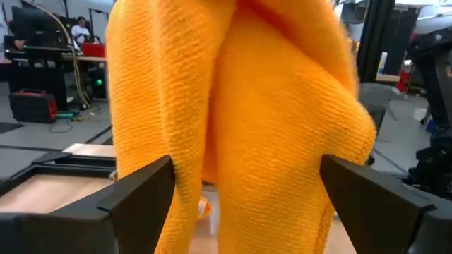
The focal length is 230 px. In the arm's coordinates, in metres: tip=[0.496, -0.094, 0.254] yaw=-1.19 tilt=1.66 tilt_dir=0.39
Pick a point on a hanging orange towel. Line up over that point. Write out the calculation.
Hanging orange towel: pixel (240, 106)
Going straight down, the gripper lands at: (249, 169)
Gap right in the picture ≈ -0.006 m
Gap up in the picture ≈ 0.006 m
Picture right, in the arm's axes = (cos(yaw), sin(yaw)) = (cos(-1.19), sin(-1.19)) = (0.372, -0.928)
Picture up, in the arm's axes = (-sin(yaw), cos(yaw)) = (0.928, 0.372)
Move = gap right × picture right + gap up × picture up = -0.006 × (0.372, -0.928) + 0.006 × (0.928, 0.372) = (0.003, 0.008) m
Target = tip + move = (0.496, -0.094) + (0.003, 0.008) = (0.499, -0.086) m
Distance to move = √(0.003² + 0.008²) = 0.009 m
Lined up to begin with (within 0.02 m)? 0.009 < 0.02, so yes
